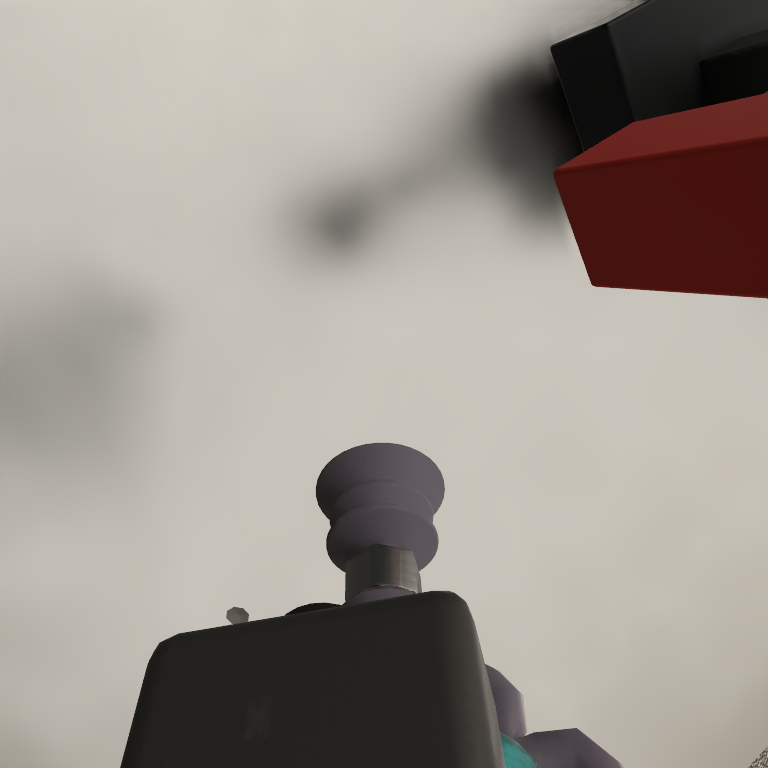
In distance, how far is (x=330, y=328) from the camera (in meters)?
0.334

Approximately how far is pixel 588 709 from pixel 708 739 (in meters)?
0.138

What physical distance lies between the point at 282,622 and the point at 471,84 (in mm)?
332

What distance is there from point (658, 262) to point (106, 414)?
0.739ft

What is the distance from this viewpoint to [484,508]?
39.3 cm

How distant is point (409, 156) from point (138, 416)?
0.578 ft

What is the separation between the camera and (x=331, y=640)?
0.062 m

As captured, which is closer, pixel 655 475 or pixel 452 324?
pixel 452 324

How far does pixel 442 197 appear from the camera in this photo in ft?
1.142

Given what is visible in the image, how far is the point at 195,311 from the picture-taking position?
0.305 meters

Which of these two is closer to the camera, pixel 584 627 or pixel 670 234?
pixel 670 234

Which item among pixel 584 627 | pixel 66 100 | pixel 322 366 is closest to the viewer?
pixel 66 100

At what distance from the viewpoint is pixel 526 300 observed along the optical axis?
1.251 feet

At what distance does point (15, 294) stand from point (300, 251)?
4.72 inches

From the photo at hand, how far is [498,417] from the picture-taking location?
387 mm

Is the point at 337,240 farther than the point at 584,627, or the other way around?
the point at 584,627

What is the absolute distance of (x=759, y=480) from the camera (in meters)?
0.497

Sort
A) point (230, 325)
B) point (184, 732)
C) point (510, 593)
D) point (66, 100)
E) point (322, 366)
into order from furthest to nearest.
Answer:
point (510, 593)
point (322, 366)
point (230, 325)
point (66, 100)
point (184, 732)

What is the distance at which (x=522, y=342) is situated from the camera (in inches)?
15.16

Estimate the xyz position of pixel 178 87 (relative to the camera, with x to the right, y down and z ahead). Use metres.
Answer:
(-0.085, -0.123, 0.286)

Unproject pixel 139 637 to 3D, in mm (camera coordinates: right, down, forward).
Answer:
(-113, 117, 319)

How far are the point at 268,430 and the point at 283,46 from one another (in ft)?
0.564

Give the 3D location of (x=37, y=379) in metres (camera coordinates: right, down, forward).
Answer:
(-0.141, -0.002, 0.282)
